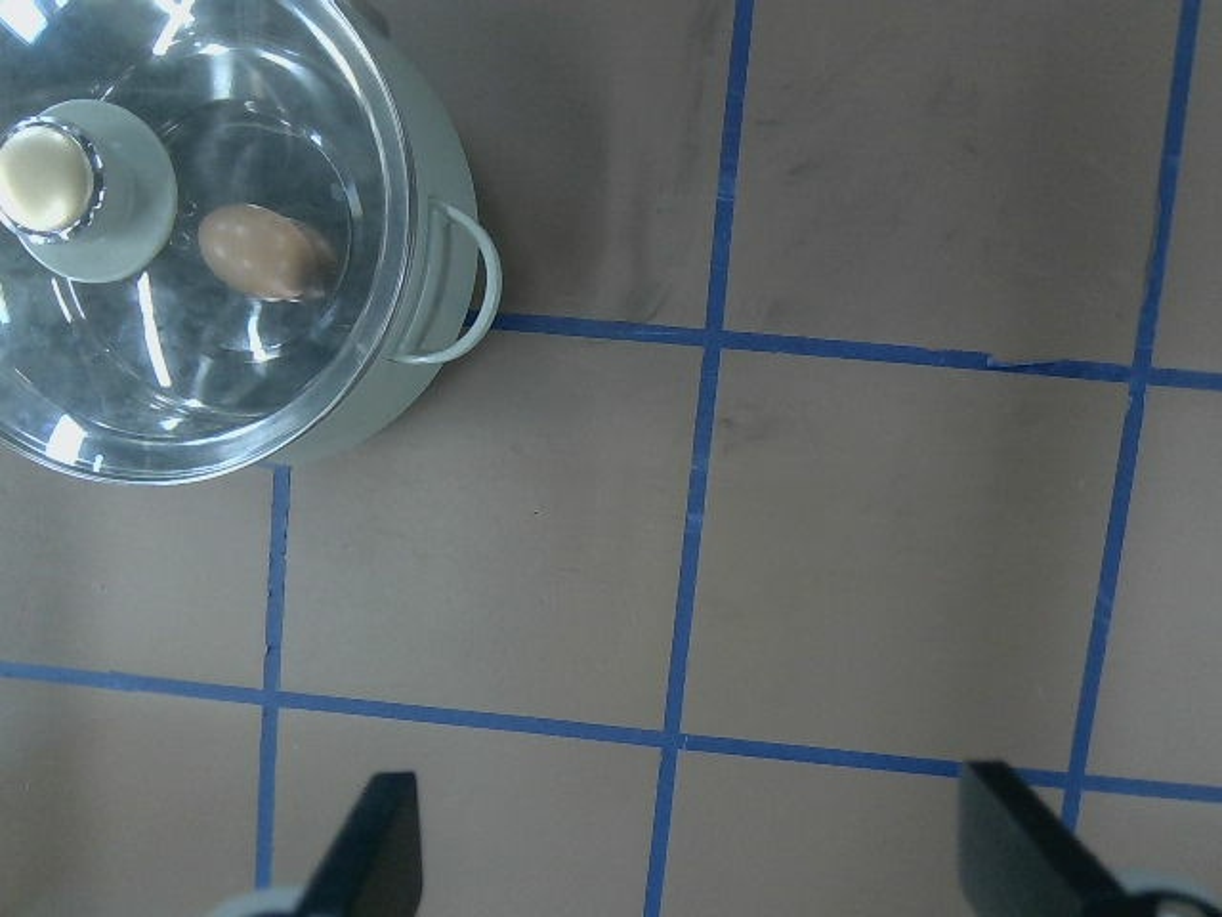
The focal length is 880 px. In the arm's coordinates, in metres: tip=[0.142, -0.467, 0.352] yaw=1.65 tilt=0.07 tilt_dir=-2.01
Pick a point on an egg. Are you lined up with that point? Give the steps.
Egg: pixel (270, 256)
Going straight down, the gripper lands at: (675, 522)
Gap right in the picture ≈ -0.189 m
Gap up in the picture ≈ 0.141 m
Picture right, in the arm's axes = (cos(yaw), sin(yaw)) = (cos(1.65), sin(1.65)) = (-0.079, 0.997)
Picture up, in the arm's axes = (-sin(yaw), cos(yaw)) = (-0.997, -0.079)
Move = gap right × picture right + gap up × picture up = -0.189 × (-0.079, 0.997) + 0.141 × (-0.997, -0.079) = (-0.126, -0.200) m
Target = tip + move = (0.142, -0.467) + (-0.126, -0.200) = (0.016, -0.667) m
Length of the move = √((-0.126)² + (-0.200)²) = 0.236 m
Lined up (within 0.02 m)? 0.236 ≥ 0.02, so no
